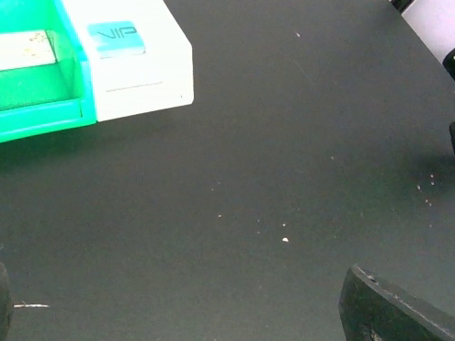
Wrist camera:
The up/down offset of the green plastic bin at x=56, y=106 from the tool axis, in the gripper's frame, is 3.3 cm down.
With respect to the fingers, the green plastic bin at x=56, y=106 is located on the left.
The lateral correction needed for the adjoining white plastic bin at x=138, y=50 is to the left.
